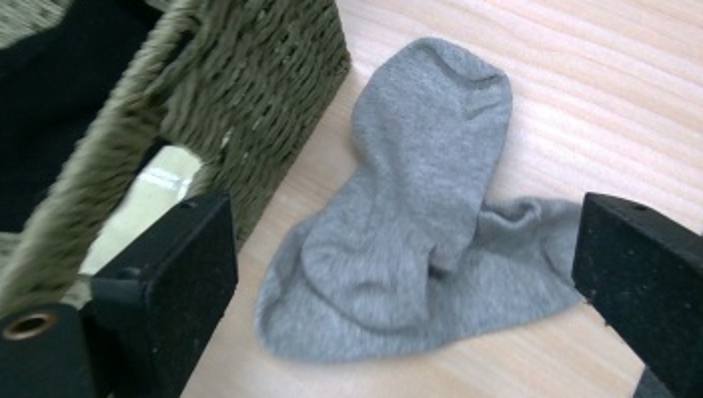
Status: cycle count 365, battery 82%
Tell me the distance from the viewpoint to the grey sock at (413, 219). roughly 21.5 cm
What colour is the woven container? Olive green
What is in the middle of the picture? It is a pair of socks, one lying across the other.
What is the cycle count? 365 cycles
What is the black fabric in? The black fabric is in the woven basket.
